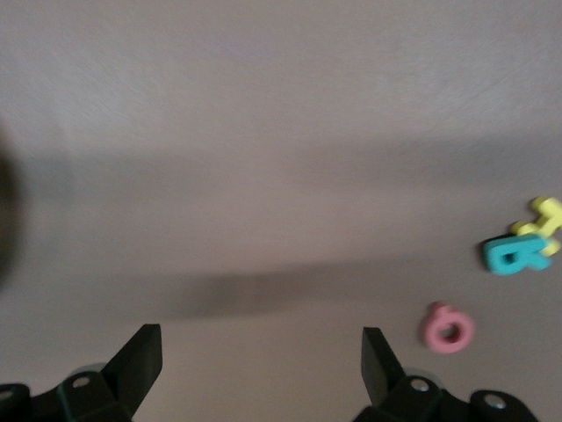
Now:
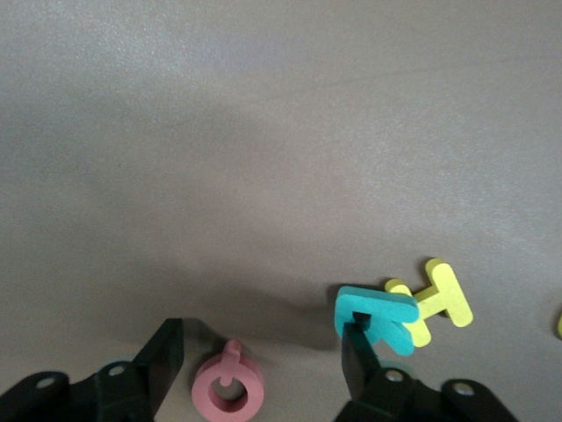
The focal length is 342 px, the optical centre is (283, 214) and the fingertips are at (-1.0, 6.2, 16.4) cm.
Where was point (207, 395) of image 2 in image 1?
[436, 338]
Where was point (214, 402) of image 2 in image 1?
[442, 340]
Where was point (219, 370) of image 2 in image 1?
[437, 321]
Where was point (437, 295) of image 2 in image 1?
[553, 218]
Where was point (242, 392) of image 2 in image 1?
[458, 329]
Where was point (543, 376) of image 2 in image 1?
out of view
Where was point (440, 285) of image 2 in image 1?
[553, 212]
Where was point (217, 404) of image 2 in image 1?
[445, 341]
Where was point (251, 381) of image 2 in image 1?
[462, 320]
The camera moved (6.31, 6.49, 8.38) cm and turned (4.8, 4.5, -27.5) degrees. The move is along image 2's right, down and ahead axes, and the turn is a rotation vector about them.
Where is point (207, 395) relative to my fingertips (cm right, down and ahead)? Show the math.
Same point in image 1: (436, 338)
Lens distortion: small
Without the rotation = (436, 338) rotated by (-4.8, -4.5, 27.5) degrees = (330, 419)
Disparity in x = 330 - 207 = 123 px
Pixels from centre = 330 - 283 = 47 px
Depth = (focal length * move right - pixels from centre * move ahead) / disparity = (342 * 6.31 - 47 * 8.38) / 123 = (2158.02 - 393.86) / 123 = 1764.16 / 123 = 14.3 cm
Right of the camera = (x - centre x) * depth / focal length = (207 - 283) * 14.3 / 342 = -3.2 cm
Down from the camera = (y - centre y) * depth / focal length = (395 - 214) * 14.3 / 342 = 7.6 cm
From the fingertips = (right, down, depth) - fingertips = (-3.2, 7.6, 14.3) - (-1.0, 6.2, 16.4) = (-2.2, 1.4, -2.1) cm
Between the fingers? maybe
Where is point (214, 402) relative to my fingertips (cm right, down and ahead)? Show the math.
Same point in image 1: (442, 340)
Lens distortion: small
Without the rotation = (442, 340) rotated by (-4.8, -4.5, 27.5) degrees = (334, 424)
Disparity in x = 334 - 214 = 120 px
Pixels from centre = 334 - 283 = 51 px
Depth = (focal length * move right - pixels from centre * move ahead) / disparity = (342 * 6.31 - 51 * 8.38) / 120 = (2158.02 - 427.38) / 120 = 1730.64 / 120 = 14.4 cm
Right of the camera = (x - centre x) * depth / focal length = (214 - 283) * 14.4 / 342 = -2.9 cm
Down from the camera = (y - centre y) * depth / focal length = (402 - 214) * 14.4 / 342 = 7.9 cm
From the fingertips = (right, down, depth) - fingertips = (-2.9, 7.9, 14.4) - (-1.0, 6.2, 16.4) = (-1.9, 1.7, -2.0) cm
Between the fingers? maybe
